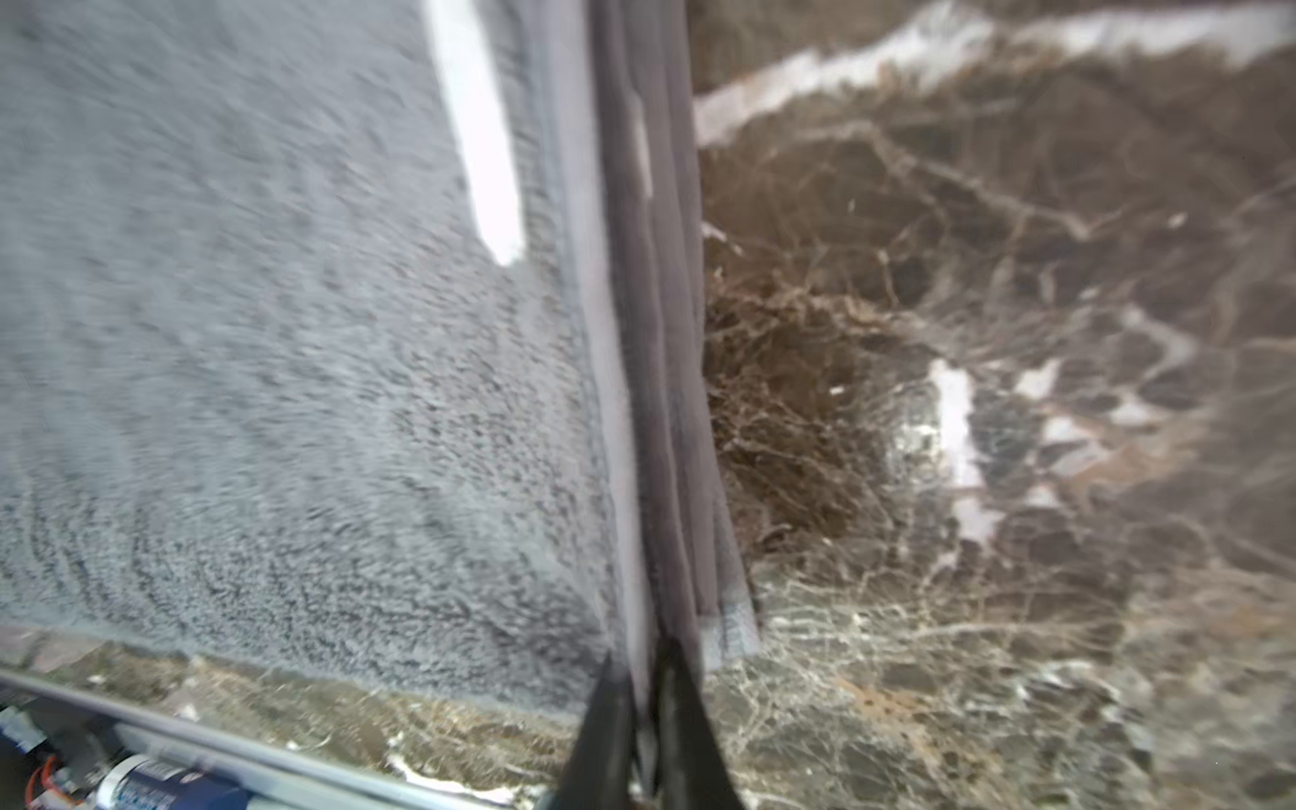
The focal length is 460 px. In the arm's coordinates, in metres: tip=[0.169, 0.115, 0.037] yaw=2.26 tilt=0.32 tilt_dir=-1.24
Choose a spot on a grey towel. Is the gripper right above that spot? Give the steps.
Grey towel: pixel (308, 392)
Going straight down, the gripper lands at: (673, 565)
Error right in the picture ≈ -0.077 m
Error up in the picture ≈ 0.048 m
Picture right, in the arm's axes = (cos(yaw), sin(yaw)) = (cos(2.26), sin(2.26)) = (-0.636, 0.772)
Picture up, in the arm's axes = (-sin(yaw), cos(yaw)) = (-0.772, -0.636)
Move = error right * picture right + error up * picture up = -0.077 * (-0.636, 0.772) + 0.048 * (-0.772, -0.636) = (0.012, -0.090) m
Target = tip + move = (0.169, 0.115) + (0.012, -0.090) = (0.181, 0.025) m
Distance to move = sqrt(0.012^2 + (-0.090)^2) = 0.091 m
Lined up (within 0.02 m)? 0.091 >= 0.02, so no
